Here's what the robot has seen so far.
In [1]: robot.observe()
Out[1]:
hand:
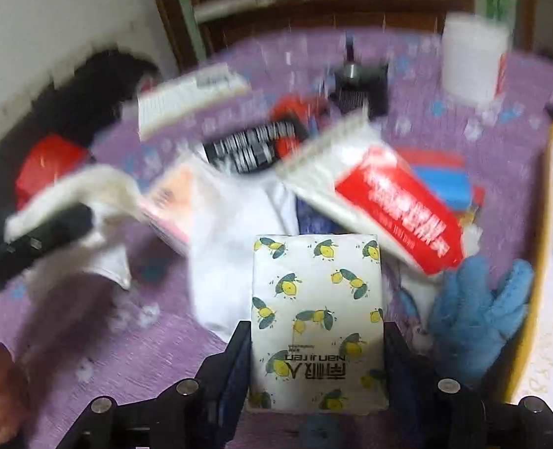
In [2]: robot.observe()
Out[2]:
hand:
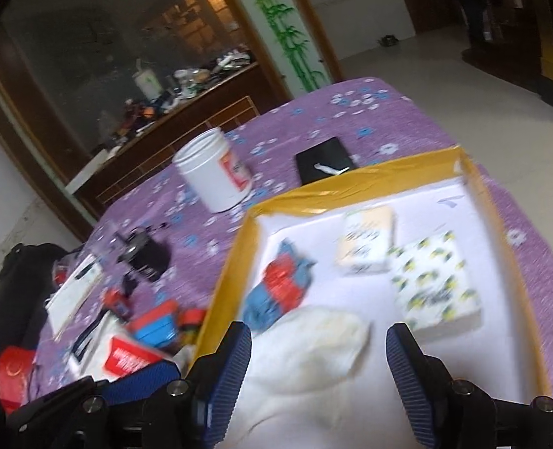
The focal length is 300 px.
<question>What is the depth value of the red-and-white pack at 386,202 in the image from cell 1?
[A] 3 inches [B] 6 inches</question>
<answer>[B]</answer>
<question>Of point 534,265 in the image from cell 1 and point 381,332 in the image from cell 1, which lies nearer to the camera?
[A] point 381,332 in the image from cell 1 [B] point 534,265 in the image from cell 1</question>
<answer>[A]</answer>
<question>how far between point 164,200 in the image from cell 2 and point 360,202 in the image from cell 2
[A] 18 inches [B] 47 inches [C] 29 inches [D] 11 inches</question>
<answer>[A]</answer>
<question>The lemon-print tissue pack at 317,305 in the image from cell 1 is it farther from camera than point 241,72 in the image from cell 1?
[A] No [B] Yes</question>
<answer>[A]</answer>
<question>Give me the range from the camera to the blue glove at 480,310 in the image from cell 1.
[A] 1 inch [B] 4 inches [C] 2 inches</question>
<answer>[B]</answer>
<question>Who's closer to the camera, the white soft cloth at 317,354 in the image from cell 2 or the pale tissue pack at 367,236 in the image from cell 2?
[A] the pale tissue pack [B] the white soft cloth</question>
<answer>[B]</answer>
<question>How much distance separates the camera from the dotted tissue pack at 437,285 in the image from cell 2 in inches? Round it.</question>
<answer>7 inches.</answer>
